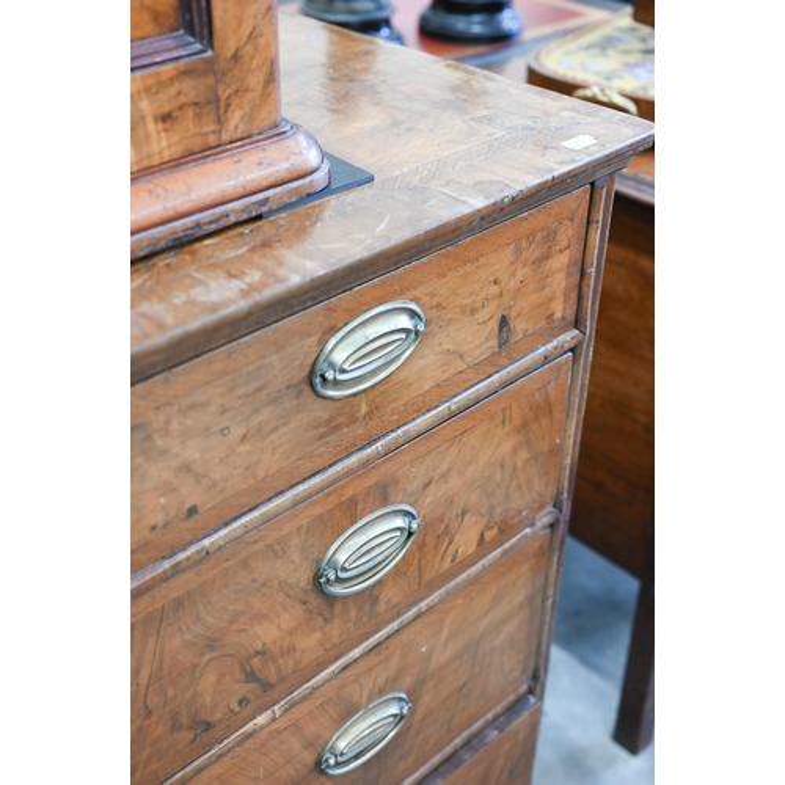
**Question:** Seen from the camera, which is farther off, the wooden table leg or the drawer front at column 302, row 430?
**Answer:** the wooden table leg

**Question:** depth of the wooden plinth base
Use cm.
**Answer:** 101.5 centimeters

